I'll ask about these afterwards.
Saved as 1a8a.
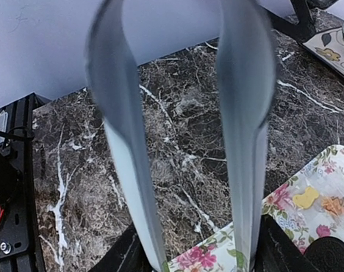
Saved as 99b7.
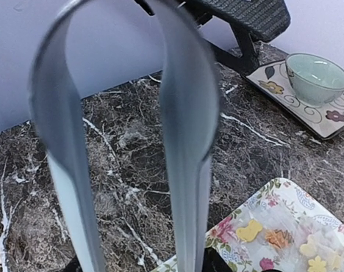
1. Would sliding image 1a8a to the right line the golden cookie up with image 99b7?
no
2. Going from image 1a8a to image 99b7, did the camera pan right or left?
right
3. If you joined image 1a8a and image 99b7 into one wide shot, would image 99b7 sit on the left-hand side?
no
